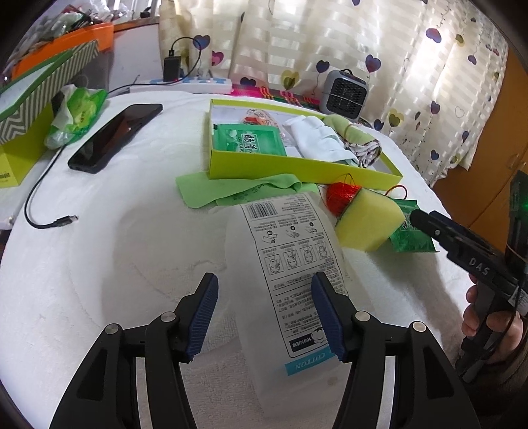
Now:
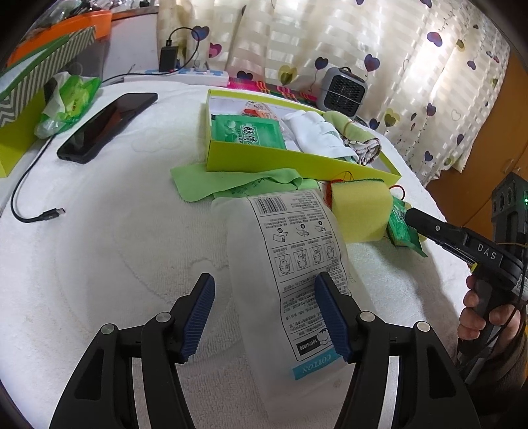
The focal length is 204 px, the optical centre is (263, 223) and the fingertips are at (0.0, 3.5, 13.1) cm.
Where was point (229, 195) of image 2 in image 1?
[230, 201]
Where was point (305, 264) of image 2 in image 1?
[296, 263]
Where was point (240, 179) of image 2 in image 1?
[241, 185]
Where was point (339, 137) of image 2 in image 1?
[339, 141]
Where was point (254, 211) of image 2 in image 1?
[245, 216]
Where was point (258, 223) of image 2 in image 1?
[249, 227]
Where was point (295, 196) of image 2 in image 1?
[286, 200]
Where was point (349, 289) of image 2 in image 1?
[346, 288]
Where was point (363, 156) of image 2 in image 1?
[363, 159]
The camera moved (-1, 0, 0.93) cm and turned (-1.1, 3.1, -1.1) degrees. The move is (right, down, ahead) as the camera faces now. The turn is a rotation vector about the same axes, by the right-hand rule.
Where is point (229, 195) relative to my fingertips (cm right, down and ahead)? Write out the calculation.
Match in image 1: (230, 201)
Lens distortion: small
Without the rotation = (230, 201) rotated by (1.1, -3.1, 1.1) degrees = (219, 196)
Shift in x = 219 − 229 = -10 px
Pixels from centre = 219 − 263 = -44 px
Depth = (focal length × move right − pixels from centre × move ahead) ÷ shift = (204 × (-1) − (-44) × 0.93) ÷ (-10) = (-204 − (-40.92)) ÷ (-10) = -163.08 ÷ (-10) = 16.3 cm
Right of the camera = (x − centre x) × depth ÷ focal length = (229 − 263) × 16.3 ÷ 204 = -2.7 cm
Down from the camera = (y − centre y) × depth ÷ focal length = (195 − 223) × 16.3 ÷ 204 = -2.2 cm
Offset = (right, down, depth) − fingertips = (-2.7, -2.2, 16.3) − (0.0, 3.5, 13.1) = (-2.7, -5.7, 3.2) cm
If I closed now, would that point be between the fingertips? no
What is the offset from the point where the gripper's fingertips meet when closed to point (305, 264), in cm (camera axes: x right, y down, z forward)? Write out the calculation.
Match in image 1: (296, 263)
Lens distortion: small
Without the rotation = (296, 263) rotated by (1.1, -3.1, 1.1) degrees = (284, 259)
Shift in x = 284 − 305 = -21 px
Pixels from centre = 284 − 263 = 21 px
Depth = (focal length × move right − pixels from centre × move ahead) ÷ shift = (204 × (-1) − 21 × 0.93) ÷ (-21) = (-204 − 19.53) ÷ (-21) = -223.53 ÷ (-21) = 10.6 cm
Right of the camera = (x − centre x) × depth ÷ focal length = (305 − 263) × 10.6 ÷ 204 = 2.2 cm
Down from the camera = (y − centre y) × depth ÷ focal length = (264 − 223) × 10.6 ÷ 204 = 2.1 cm
Offset = (right, down, depth) − fingertips = (2.2, 2.1, 10.6) − (0.0, 3.5, 13.1) = (2.2, -1.4, -2.5) cm
If I closed now, would that point be between the fingertips? no
